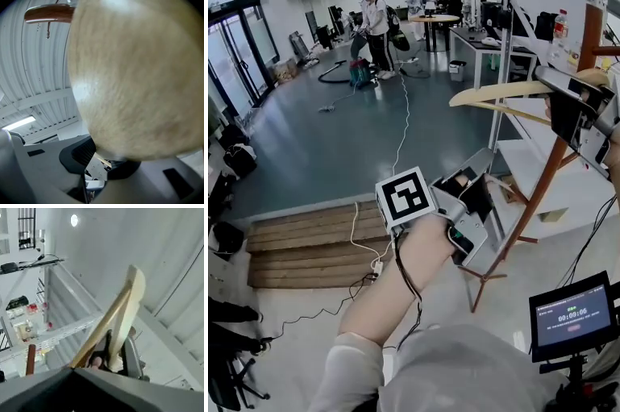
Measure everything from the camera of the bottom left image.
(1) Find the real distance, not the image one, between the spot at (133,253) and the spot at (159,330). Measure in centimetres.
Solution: About 87.5 cm, straight-line.
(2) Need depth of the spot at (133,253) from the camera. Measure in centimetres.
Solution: Around 161.8 cm.
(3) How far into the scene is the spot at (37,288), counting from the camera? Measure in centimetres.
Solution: Roughly 507.9 cm.
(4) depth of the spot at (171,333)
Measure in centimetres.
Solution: Its depth is about 157.1 cm.
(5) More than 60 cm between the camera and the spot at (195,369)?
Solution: yes
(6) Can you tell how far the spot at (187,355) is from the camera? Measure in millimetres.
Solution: I'd estimate 1439 mm.
